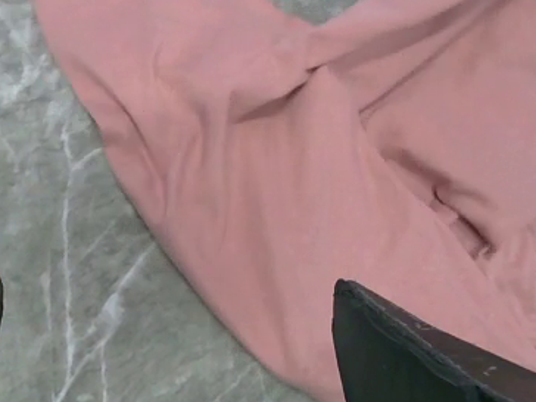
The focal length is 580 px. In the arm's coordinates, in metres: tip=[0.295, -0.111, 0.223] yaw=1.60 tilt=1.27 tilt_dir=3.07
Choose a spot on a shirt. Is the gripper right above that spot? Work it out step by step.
Shirt: at (337, 146)
Where the gripper would land: (64, 373)
Offset right in the picture ≈ 0.180 m
Offset up in the picture ≈ 0.169 m
Picture right, in the arm's axes = (cos(yaw), sin(yaw)) = (cos(1.60), sin(1.60)) = (-0.029, 1.000)
Picture up, in the arm's axes = (-sin(yaw), cos(yaw)) = (-1.000, -0.029)
Move = offset right · picture right + offset up · picture up = 0.180 · (-0.029, 1.000) + 0.169 · (-1.000, -0.029) = (-0.174, 0.175) m
Goal = tip + move = (0.295, -0.111) + (-0.174, 0.175) = (0.121, 0.064) m
Distance to move = √((-0.174)² + 0.175²) = 0.247 m
Lined up (within 0.02 m)? 0.247 ≥ 0.02, so no
